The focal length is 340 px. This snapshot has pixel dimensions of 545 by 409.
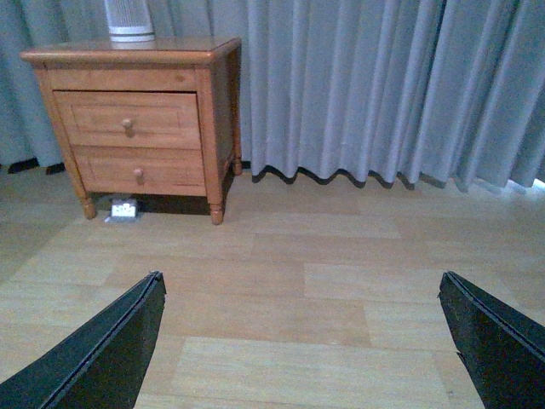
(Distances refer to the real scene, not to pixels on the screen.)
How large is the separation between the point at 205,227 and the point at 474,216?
0.88 m

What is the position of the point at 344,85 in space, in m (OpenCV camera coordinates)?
(0.231, -0.397, 1.091)

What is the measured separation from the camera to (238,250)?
3.174ft

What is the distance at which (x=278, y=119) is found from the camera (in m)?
1.16

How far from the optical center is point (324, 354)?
2.242 feet

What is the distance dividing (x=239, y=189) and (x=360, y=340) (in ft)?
2.38

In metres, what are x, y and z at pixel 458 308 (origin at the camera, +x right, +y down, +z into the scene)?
(0.051, 0.027, 0.092)

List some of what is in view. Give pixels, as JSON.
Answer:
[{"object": "nightstand", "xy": [129, 53]}]

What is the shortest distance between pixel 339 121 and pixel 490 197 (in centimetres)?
62.2

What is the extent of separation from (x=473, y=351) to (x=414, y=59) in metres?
1.09

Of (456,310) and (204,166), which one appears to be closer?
(456,310)

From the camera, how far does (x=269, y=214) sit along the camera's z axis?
1129 millimetres

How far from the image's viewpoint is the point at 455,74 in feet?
3.41

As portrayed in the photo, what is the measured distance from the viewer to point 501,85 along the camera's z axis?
1.02 metres

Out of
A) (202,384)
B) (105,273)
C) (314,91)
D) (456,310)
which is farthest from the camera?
(314,91)

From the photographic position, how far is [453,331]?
0.309ft

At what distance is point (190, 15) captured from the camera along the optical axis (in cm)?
104.2

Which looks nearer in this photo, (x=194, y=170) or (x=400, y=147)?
(x=194, y=170)
